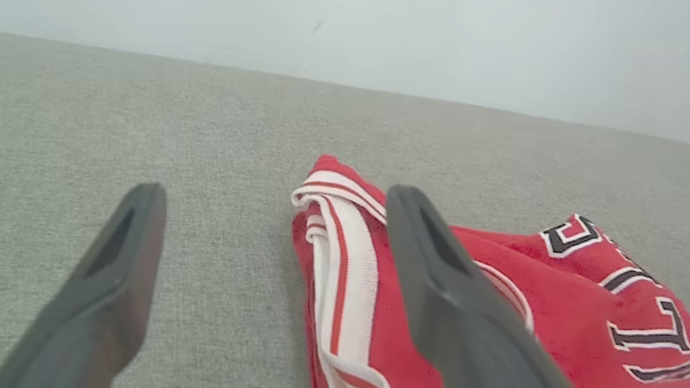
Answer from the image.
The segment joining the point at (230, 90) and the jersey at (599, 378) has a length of 304mm.
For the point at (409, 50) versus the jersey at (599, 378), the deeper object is the point at (409, 50).
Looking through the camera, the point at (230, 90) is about 416mm away.
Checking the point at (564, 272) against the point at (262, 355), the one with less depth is the point at (262, 355).
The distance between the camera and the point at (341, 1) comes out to 645mm.
